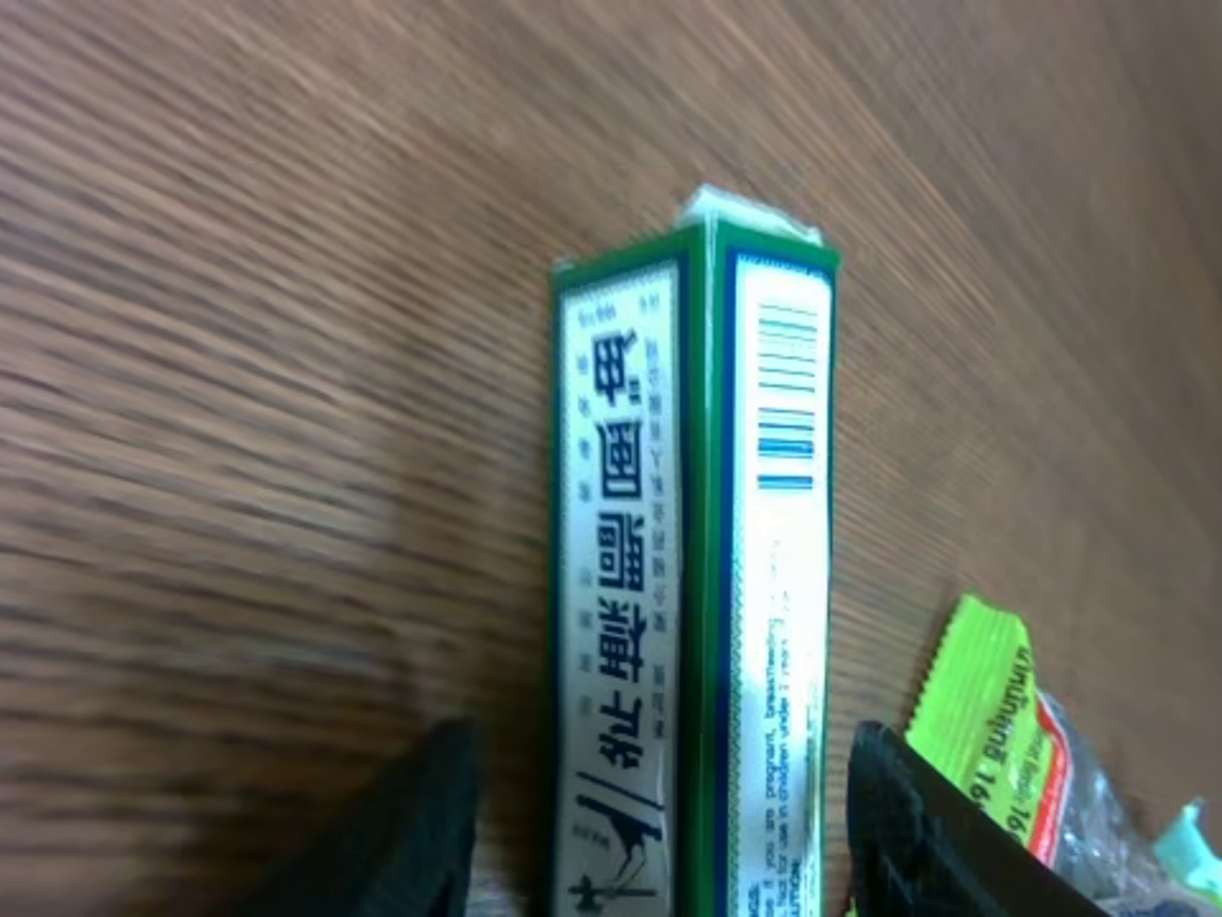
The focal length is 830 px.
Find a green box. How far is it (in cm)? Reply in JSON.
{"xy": [696, 314], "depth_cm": 8.8}
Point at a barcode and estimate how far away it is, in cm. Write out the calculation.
Pixel: (785, 469)
Edges: (789, 306), (789, 490)
Apparent span = 490 - 306 = 184 px
Actual span: about 2.0 cm
Depth = focal length * actual span / apparent span = 830 * 2.0 / 184 = 9.0 cm
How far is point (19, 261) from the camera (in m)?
0.075
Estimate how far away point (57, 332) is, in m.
0.076
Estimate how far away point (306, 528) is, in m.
0.092
